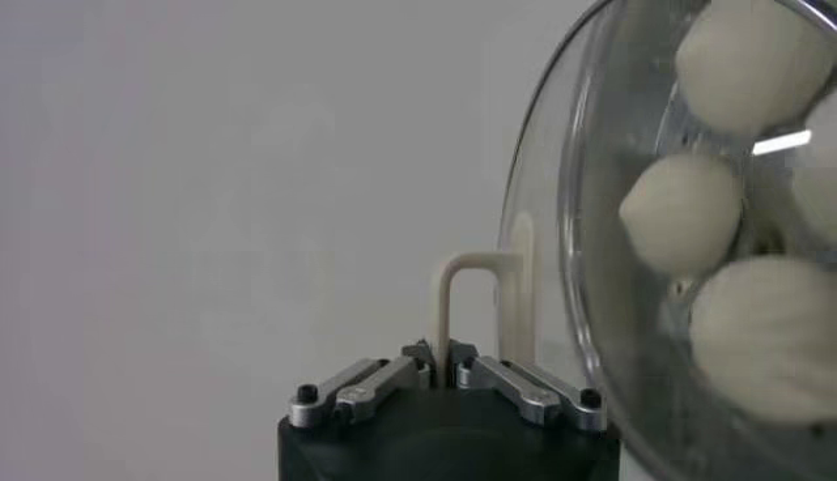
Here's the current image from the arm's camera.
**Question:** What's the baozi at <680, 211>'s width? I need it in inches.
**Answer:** Around 2.4 in.

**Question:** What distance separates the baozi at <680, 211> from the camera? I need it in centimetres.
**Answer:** Around 24.3 cm.

